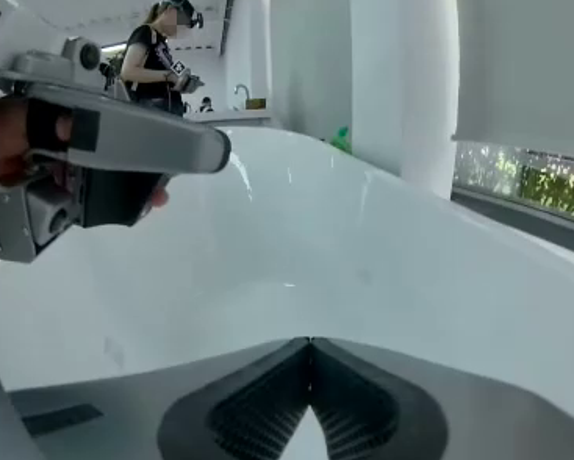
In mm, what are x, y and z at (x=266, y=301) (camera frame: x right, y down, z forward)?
(-67, 228, 748)

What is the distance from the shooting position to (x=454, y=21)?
360 millimetres

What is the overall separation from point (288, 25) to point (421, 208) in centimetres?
159.5

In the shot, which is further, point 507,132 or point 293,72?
point 293,72

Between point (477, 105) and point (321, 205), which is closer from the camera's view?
point (477, 105)

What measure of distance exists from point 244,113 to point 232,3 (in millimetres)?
2778

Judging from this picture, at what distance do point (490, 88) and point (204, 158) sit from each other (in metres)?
0.592

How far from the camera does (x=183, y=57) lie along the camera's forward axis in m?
3.783

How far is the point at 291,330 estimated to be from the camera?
0.646m

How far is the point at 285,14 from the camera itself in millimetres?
1240

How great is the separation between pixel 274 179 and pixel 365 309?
49.4cm

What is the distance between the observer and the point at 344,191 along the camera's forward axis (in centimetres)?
56.2

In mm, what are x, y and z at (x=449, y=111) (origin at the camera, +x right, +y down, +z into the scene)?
(396, -290, 459)

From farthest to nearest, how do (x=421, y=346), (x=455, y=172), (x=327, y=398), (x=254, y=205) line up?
(x=254, y=205) > (x=455, y=172) > (x=421, y=346) > (x=327, y=398)

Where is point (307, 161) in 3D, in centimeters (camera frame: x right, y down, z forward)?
(6.1, -20.9, 70.3)

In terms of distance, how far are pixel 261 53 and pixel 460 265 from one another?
2091mm

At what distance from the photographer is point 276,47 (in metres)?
1.497

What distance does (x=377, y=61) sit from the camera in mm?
454

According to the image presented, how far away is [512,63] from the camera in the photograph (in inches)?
11.00

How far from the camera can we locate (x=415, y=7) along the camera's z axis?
1.112ft

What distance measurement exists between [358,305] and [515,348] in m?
0.337

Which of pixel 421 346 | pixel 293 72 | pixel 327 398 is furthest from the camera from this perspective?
pixel 293 72
